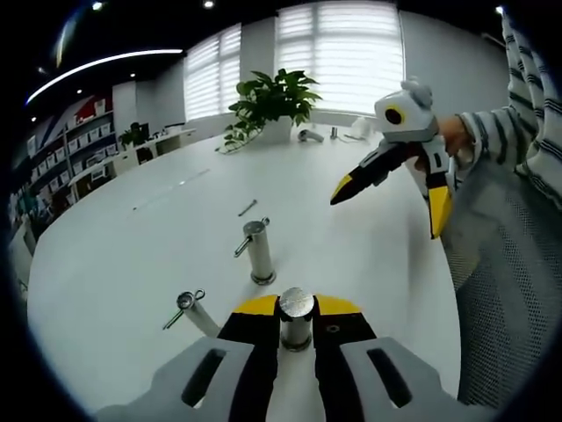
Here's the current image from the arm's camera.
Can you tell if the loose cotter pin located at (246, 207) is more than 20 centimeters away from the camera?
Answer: Yes
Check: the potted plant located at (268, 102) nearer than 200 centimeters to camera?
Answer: Yes
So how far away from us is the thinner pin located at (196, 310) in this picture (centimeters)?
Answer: 9.2 centimeters
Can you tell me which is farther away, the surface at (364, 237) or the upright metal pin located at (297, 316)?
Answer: The surface at (364, 237)
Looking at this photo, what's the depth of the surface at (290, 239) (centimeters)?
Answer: 23.8 centimeters
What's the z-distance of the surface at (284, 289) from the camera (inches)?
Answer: 6.8 inches
